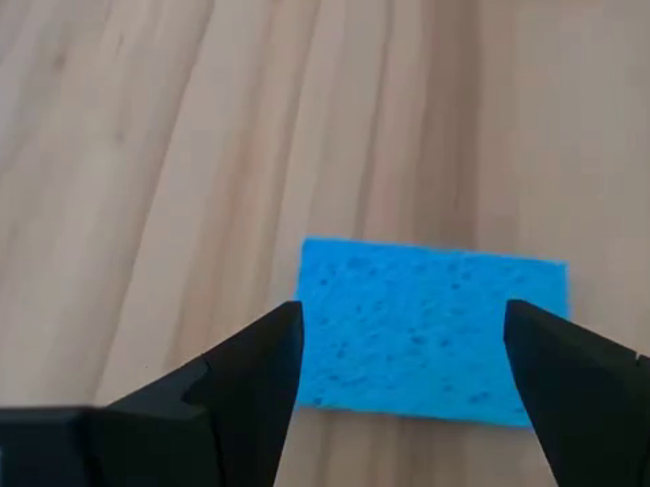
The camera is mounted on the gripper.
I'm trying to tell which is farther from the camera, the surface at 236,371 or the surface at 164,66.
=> The surface at 164,66
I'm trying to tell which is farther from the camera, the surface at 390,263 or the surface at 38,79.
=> The surface at 38,79
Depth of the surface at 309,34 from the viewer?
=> About 23.0 cm
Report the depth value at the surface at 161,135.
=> About 21.2 cm
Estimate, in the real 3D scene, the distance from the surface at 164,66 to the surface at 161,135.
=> About 4.1 cm
